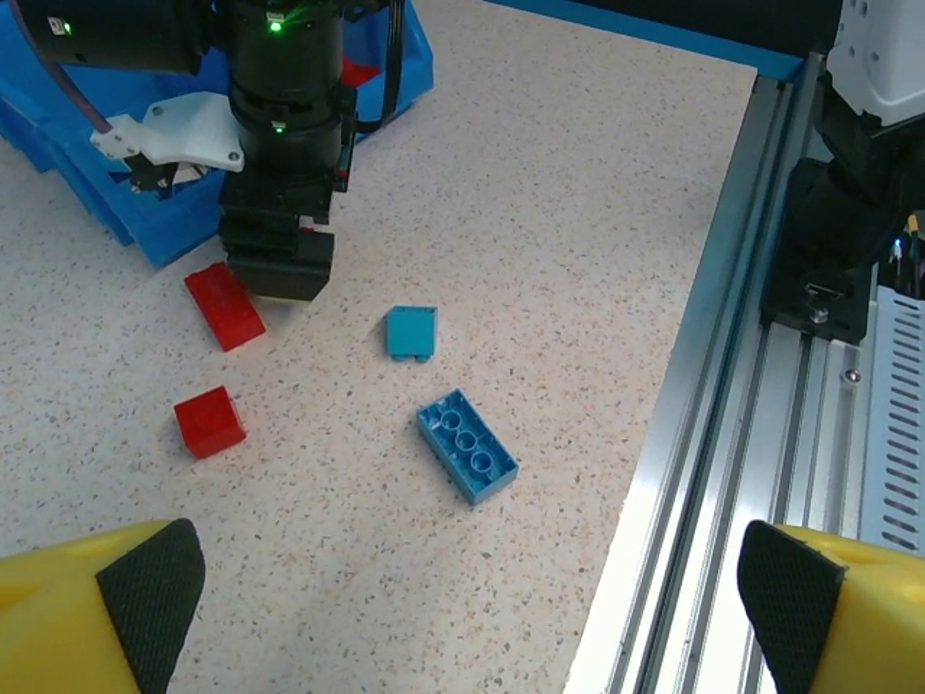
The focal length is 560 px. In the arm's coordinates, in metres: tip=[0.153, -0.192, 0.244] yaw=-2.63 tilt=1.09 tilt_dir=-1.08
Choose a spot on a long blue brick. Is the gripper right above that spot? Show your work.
Long blue brick: pixel (466, 447)
Spot straight below the gripper: (458, 681)
Gap right in the picture ~ 0.003 m
Gap up in the picture ~ 0.123 m
Picture right, in the arm's axes = (cos(yaw), sin(yaw)) = (cos(-2.63), sin(-2.63)) = (-0.872, -0.490)
Picture up, in the arm's axes = (-sin(yaw), cos(yaw)) = (0.490, -0.872)
Move = gap right * picture right + gap up * picture up = 0.003 * (-0.872, -0.490) + 0.123 * (0.490, -0.872) = (0.058, -0.109) m
Target = tip + move = (0.153, -0.192) + (0.058, -0.109) = (0.211, -0.301) m
Length of the move = sqrt(0.058**2 + (-0.109)**2) = 0.123 m
Lined up (within 0.02 m)? 0.123 >= 0.02, so no
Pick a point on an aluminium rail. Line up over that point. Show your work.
Aluminium rail: pixel (752, 435)
Spot straight below the gripper: (458, 681)
Gap right in the picture ~ 0.189 m
Gap up in the picture ~ 0.139 m
Picture right, in the arm's axes = (cos(yaw), sin(yaw)) = (cos(-2.63), sin(-2.63)) = (-0.872, -0.490)
Picture up, in the arm's axes = (-sin(yaw), cos(yaw)) = (0.490, -0.872)
Move = gap right * picture right + gap up * picture up = 0.189 * (-0.872, -0.490) + 0.139 * (0.490, -0.872) = (-0.097, -0.214) m
Target = tip + move = (0.153, -0.192) + (-0.097, -0.214) = (0.056, -0.406) m
Length of the move = sqrt((-0.097)**2 + (-0.214)**2) = 0.235 m
Lined up before the move (within 0.02 m)? 0.235 >= 0.02, so no
